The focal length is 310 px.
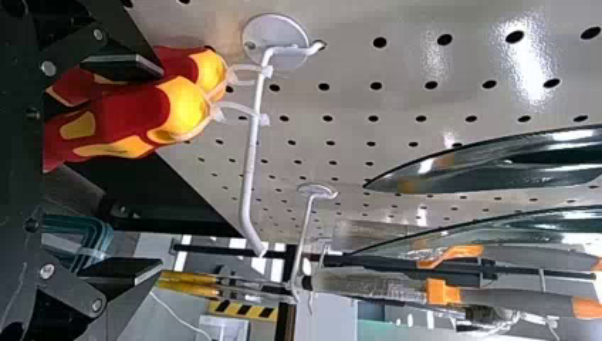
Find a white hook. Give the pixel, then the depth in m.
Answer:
[249, 149], 0.127 m

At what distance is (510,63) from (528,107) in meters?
0.040

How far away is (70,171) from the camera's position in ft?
1.573

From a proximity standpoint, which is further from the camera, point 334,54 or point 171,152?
point 171,152

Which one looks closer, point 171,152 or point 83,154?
point 83,154

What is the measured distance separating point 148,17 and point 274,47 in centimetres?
6.3

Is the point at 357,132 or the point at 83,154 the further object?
the point at 357,132

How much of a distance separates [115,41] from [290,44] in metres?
0.075

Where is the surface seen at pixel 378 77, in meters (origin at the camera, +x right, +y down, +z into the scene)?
(0.041, -0.050, 0.165)

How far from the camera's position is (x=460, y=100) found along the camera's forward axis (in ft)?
0.569

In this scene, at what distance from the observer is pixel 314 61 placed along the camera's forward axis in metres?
0.161

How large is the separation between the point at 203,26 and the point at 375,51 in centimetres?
8.5

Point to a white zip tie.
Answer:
[234,112]

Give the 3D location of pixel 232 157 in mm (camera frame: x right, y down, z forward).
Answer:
(-59, -11, 261)

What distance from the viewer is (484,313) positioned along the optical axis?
1.151ft

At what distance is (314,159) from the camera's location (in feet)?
0.823

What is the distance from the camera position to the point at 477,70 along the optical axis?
154 millimetres

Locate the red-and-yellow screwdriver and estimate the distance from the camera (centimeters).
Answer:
[131, 121], 12.3 centimeters

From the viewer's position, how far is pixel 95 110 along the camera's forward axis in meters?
0.126

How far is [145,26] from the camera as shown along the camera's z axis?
15.2 cm
